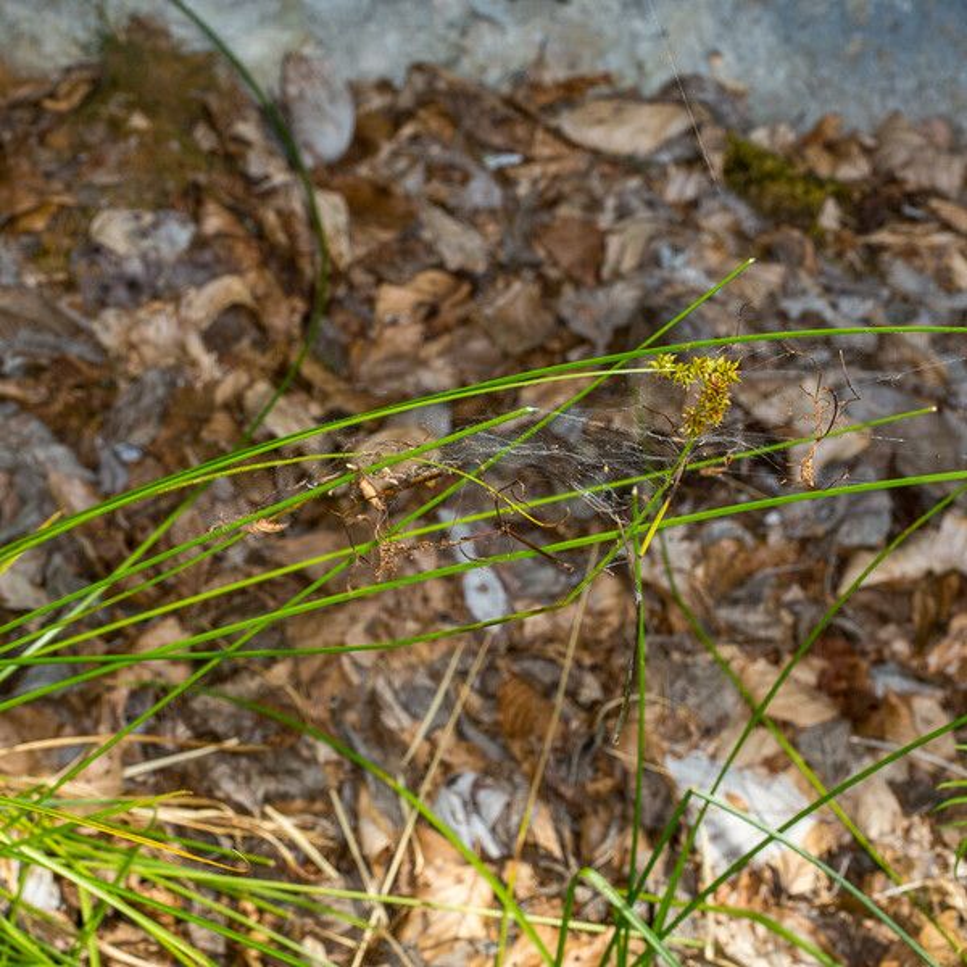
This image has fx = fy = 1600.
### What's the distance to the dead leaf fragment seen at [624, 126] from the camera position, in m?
Around 0.673 meters.

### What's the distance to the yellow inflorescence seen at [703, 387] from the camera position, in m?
Around 0.423 meters.

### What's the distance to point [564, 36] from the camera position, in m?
Around 0.677 meters.

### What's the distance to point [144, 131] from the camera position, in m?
Around 0.633 meters.

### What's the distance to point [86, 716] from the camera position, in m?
Around 0.527 meters.

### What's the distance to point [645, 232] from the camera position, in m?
Around 0.650 meters.

